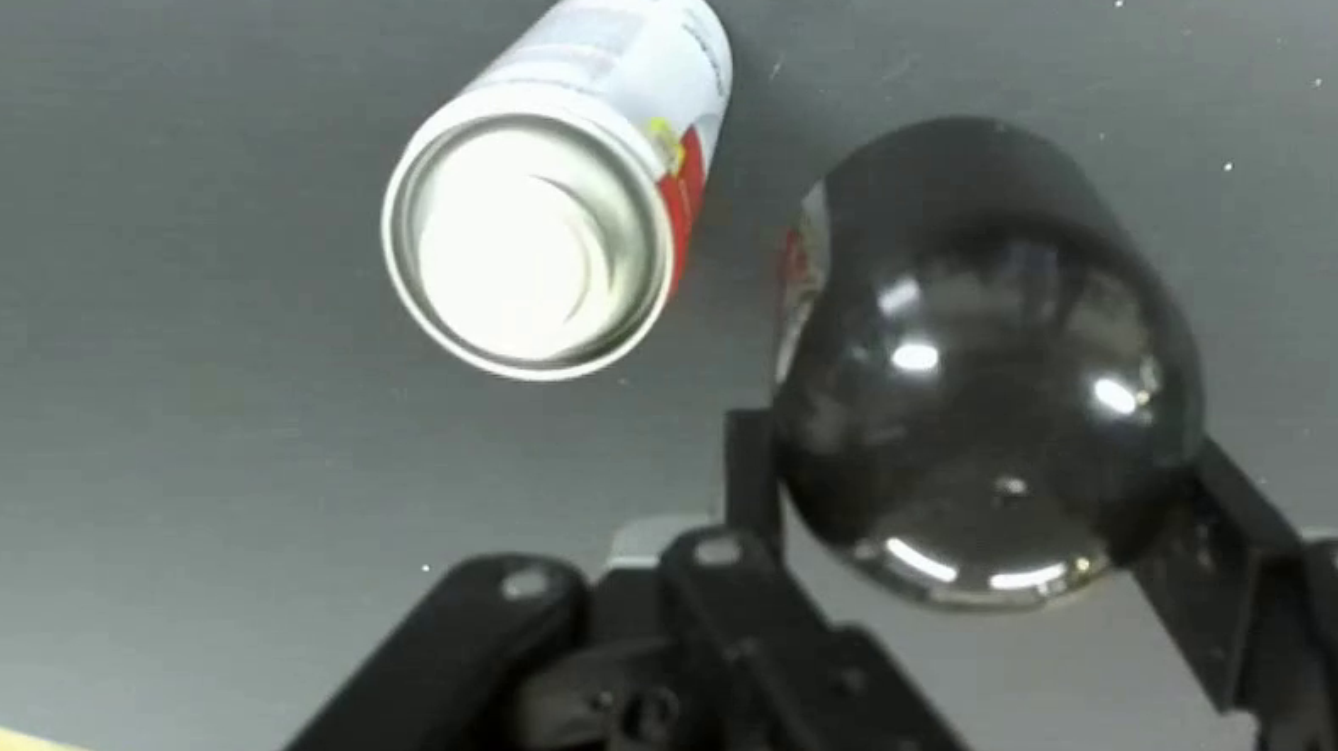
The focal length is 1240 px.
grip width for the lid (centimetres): 4.9
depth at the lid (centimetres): 13.6
